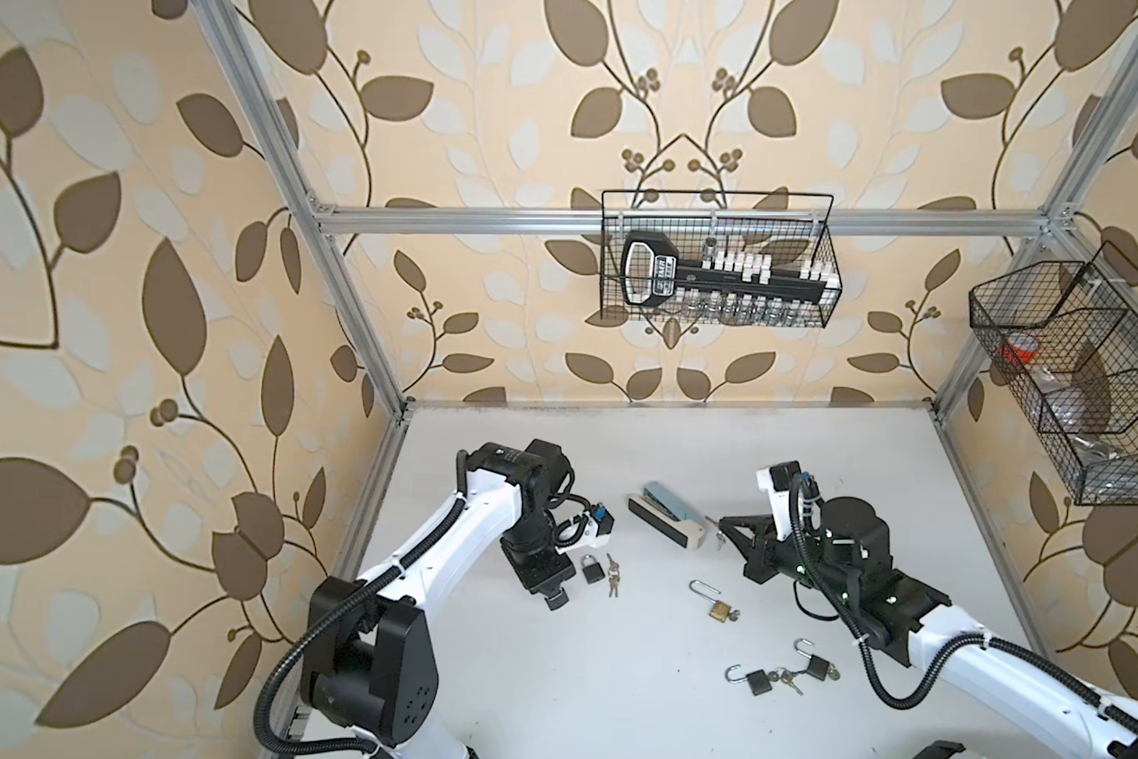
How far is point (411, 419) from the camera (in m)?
1.226
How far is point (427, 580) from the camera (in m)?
0.486
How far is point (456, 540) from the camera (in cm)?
52.4
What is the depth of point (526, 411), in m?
1.232
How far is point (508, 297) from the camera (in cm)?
106.7
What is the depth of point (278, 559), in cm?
88.1
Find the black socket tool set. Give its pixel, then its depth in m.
(707, 282), 0.840 m
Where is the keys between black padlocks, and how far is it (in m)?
(785, 675), 0.866 m
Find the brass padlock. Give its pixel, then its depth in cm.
(720, 612), 92.8 cm
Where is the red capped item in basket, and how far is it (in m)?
(1021, 347), 0.891 m
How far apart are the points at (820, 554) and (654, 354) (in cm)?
63.7
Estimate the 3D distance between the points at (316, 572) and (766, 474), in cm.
79.3
